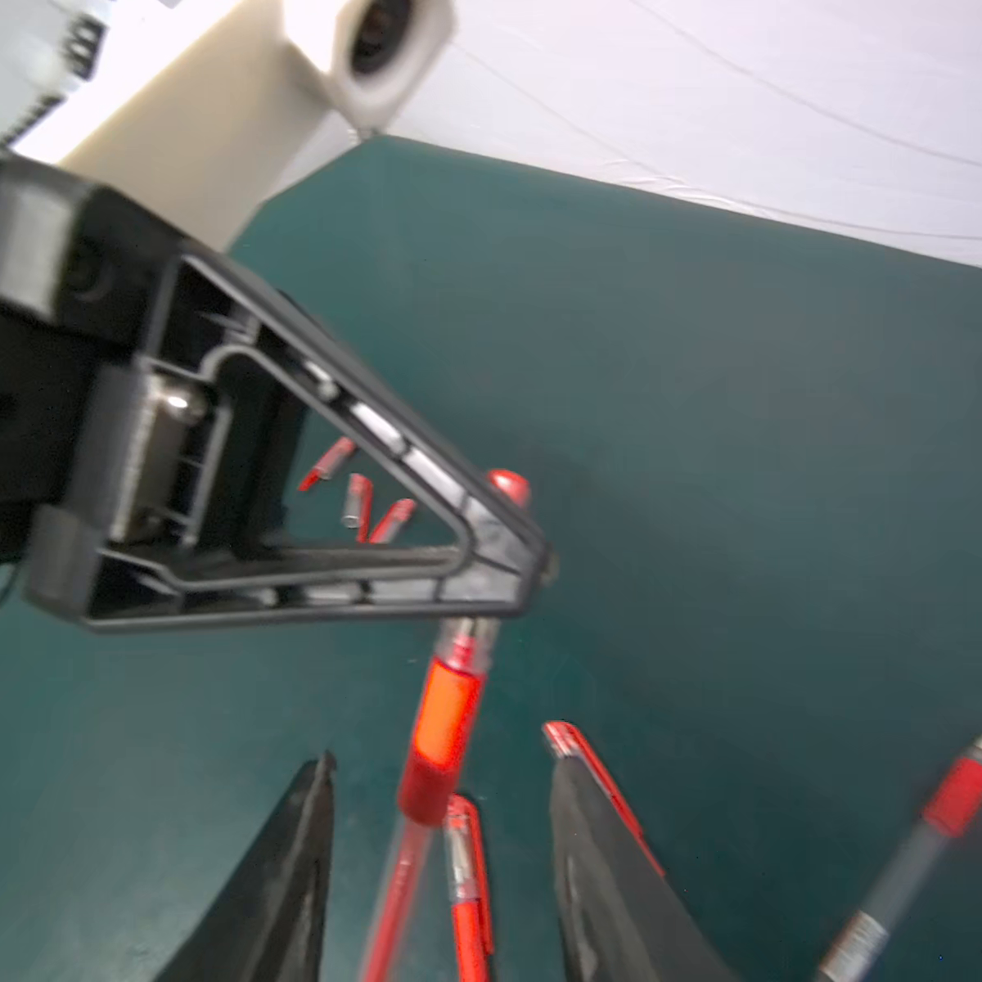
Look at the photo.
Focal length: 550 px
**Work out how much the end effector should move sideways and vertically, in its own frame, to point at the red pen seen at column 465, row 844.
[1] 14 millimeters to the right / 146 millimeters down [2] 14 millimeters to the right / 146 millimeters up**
[1]

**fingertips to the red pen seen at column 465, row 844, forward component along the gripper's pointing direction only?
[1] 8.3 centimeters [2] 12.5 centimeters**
[1]

